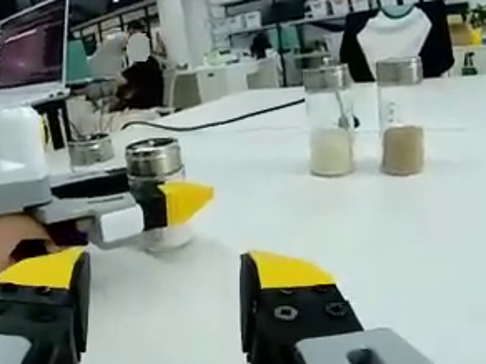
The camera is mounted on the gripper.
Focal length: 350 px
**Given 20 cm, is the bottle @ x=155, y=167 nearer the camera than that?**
no

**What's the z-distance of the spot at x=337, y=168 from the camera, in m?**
Roughly 0.392 m.

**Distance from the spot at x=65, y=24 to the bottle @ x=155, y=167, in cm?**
Close to 64.4 cm.

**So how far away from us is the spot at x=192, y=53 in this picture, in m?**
I'd say 5.487 m.

